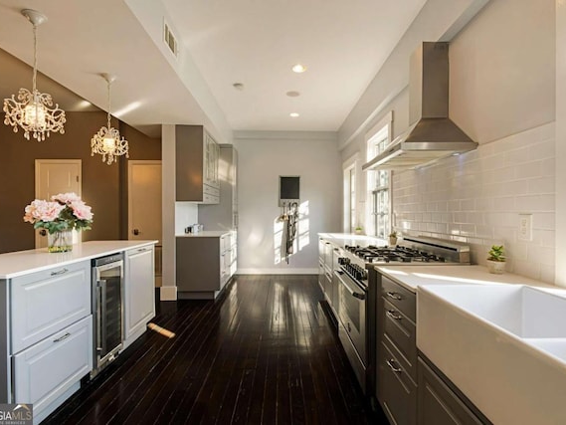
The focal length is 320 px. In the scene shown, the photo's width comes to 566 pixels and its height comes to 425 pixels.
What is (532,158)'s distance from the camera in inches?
60.8

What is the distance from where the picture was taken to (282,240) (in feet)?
21.1

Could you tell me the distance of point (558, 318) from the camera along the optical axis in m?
1.18

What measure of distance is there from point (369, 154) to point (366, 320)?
292cm

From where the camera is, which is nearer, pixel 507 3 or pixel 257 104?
pixel 507 3

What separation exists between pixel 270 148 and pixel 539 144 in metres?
5.27

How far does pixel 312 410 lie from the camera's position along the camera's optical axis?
2.01 meters

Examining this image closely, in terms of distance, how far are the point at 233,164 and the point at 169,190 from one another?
166 centimetres

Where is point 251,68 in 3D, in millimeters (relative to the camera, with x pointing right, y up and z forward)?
(-362, 1640, 3621)

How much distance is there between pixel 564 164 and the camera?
1361 mm

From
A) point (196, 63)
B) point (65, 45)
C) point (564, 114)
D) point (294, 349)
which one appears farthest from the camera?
point (196, 63)

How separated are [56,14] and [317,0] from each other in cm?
178

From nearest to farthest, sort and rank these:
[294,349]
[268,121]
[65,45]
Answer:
[65,45], [294,349], [268,121]

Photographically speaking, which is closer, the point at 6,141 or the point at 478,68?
the point at 478,68

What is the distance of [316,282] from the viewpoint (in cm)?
575

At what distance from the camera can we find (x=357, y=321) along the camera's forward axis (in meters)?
2.27

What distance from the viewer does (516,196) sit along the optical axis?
5.41 ft

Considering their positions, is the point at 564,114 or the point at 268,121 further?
the point at 268,121

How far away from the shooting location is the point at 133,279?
2998mm

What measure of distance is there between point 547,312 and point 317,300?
346cm

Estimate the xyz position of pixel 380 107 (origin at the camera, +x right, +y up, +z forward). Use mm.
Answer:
(1126, 1205, 3655)

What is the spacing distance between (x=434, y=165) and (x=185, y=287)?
3630 millimetres

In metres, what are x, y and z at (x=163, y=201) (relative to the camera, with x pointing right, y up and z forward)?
(-1.71, 0.15, 4.56)
